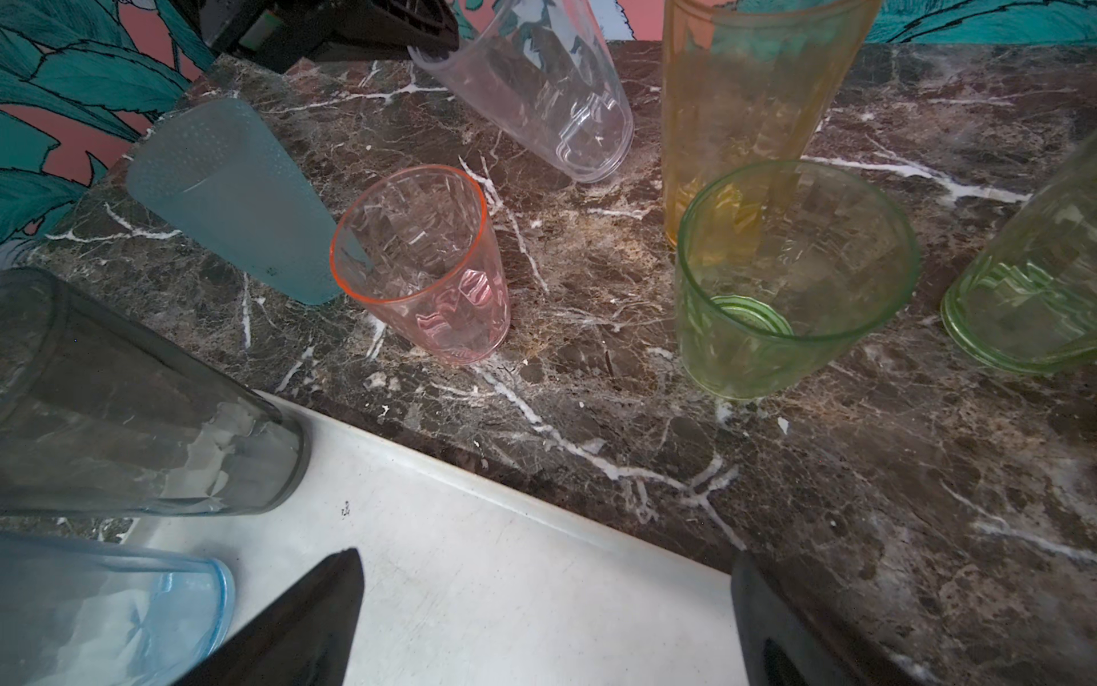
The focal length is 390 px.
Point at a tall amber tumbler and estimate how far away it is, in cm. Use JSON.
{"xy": [756, 58], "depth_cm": 14.6}
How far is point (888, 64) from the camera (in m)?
0.300
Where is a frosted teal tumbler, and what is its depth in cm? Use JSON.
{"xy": [215, 175], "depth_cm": 20.5}
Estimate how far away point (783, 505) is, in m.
0.193
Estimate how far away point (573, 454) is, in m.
0.223
